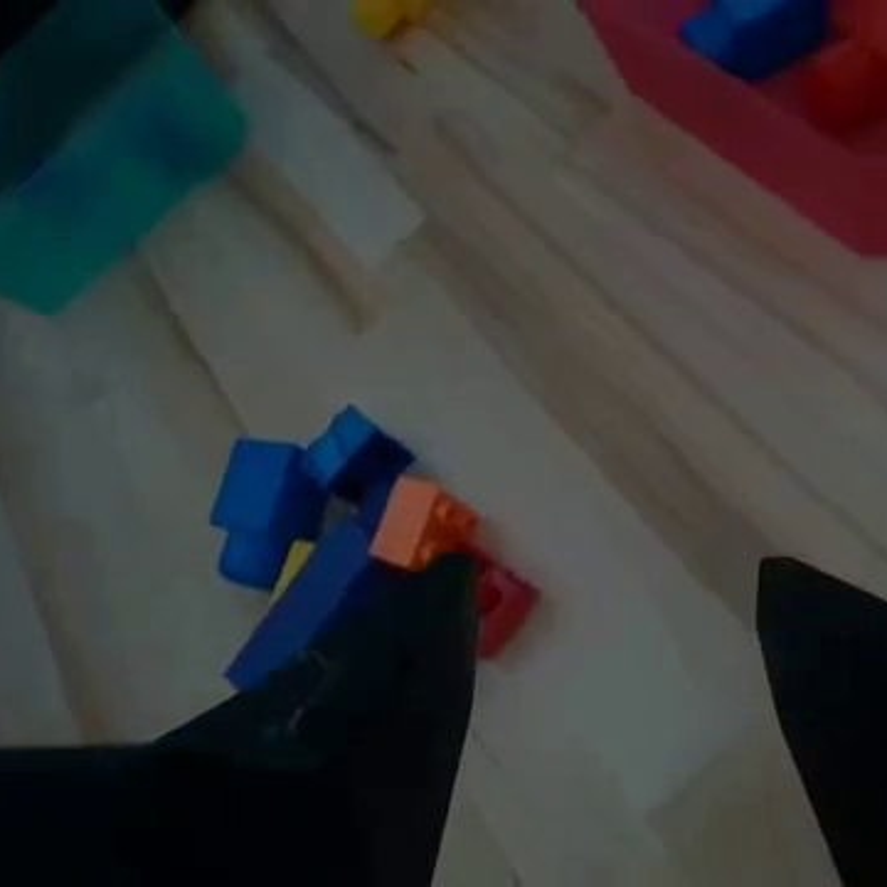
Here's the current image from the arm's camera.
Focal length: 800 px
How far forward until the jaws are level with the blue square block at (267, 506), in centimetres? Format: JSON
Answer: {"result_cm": 19.4}
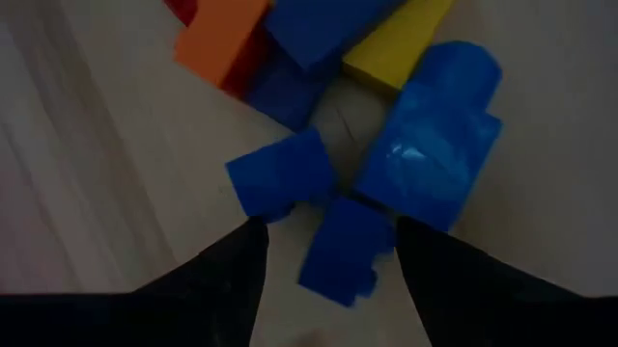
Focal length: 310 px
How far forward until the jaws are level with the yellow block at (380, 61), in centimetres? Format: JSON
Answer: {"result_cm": 2.1}
